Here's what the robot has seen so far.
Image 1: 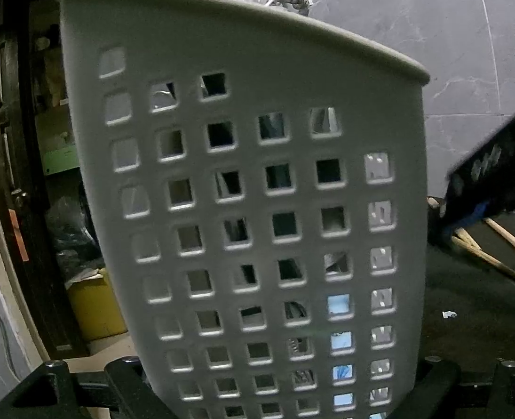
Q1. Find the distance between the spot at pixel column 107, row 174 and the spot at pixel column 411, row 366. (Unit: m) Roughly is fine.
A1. ~0.09 meters

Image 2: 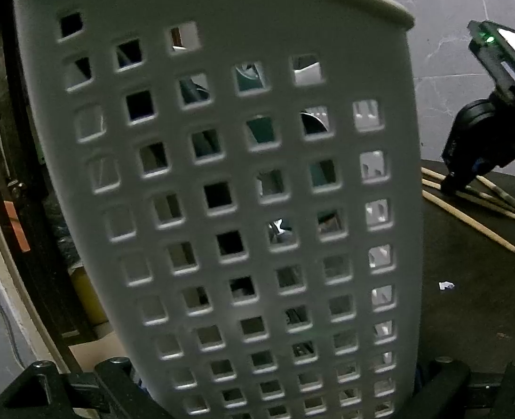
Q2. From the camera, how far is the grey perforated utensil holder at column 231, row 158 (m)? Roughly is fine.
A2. ~0.06 meters

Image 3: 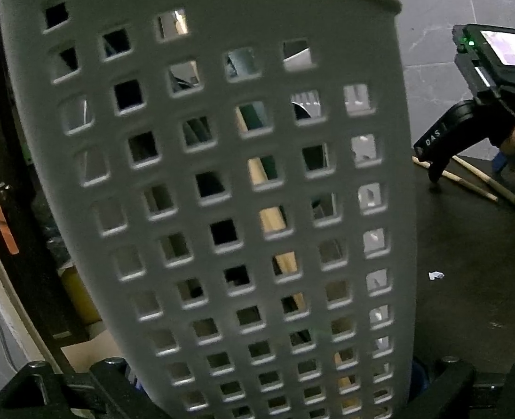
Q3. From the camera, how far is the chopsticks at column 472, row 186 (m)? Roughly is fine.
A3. ~0.33 meters

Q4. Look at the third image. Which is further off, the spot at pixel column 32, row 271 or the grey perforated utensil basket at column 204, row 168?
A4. The spot at pixel column 32, row 271

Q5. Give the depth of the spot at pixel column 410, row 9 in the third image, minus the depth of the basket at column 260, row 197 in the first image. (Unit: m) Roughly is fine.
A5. 0.38 meters

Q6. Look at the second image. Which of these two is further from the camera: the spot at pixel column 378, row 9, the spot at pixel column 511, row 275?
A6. The spot at pixel column 511, row 275

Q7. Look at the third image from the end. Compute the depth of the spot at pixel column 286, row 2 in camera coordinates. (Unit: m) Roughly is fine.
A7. ~0.74 meters

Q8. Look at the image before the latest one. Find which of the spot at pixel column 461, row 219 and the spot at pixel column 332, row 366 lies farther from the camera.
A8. The spot at pixel column 461, row 219

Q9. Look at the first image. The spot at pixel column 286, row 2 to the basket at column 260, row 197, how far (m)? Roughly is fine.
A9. ~0.84 meters

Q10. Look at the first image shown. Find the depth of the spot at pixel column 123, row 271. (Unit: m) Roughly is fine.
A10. ~0.07 meters

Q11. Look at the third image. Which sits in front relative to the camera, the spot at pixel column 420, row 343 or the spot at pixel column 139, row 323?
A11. The spot at pixel column 139, row 323

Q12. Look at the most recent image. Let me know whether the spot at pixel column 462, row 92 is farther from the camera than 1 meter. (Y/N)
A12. N

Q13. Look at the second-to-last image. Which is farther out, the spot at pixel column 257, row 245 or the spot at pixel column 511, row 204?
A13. The spot at pixel column 511, row 204

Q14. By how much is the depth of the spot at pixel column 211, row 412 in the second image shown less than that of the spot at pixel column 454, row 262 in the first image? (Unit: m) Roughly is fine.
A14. 0.22 meters

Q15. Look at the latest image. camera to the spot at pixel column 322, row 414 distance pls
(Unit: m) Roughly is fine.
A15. ~0.09 meters

